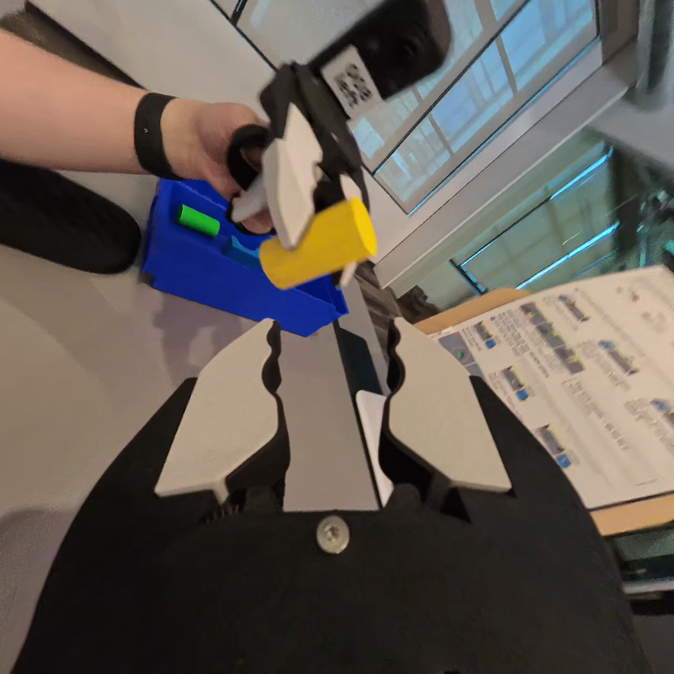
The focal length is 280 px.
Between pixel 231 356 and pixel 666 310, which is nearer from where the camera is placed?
pixel 231 356

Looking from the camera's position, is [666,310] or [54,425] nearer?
[54,425]

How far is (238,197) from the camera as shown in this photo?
24.0 cm

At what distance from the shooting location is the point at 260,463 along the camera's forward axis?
0.068m

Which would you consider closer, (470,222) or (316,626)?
(316,626)

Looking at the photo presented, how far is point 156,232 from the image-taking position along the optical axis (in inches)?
12.83

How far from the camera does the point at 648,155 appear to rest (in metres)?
2.227

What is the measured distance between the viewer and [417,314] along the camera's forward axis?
13.827 ft

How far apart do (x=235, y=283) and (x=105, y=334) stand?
0.152 metres

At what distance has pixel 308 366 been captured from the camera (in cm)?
50.1

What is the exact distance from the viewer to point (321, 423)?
44.8 cm

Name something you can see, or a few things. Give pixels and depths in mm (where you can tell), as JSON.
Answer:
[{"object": "green cylinder", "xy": [198, 219], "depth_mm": 460}, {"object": "instruction board", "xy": [565, 383], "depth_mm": 384}, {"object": "light-blue block", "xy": [240, 253]}, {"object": "yellow cylinder", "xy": [317, 248], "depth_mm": 144}, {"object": "black mat", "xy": [65, 226], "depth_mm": 311}]

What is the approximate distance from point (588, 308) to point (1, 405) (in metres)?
0.676

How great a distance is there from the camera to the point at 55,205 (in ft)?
1.037

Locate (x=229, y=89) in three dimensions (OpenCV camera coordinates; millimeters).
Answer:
(-820, -1882, 2149)

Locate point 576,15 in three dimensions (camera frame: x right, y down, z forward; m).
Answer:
(1.961, -2.624, 2.311)

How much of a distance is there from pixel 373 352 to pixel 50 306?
0.579 meters

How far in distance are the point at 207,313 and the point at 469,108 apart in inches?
134.63
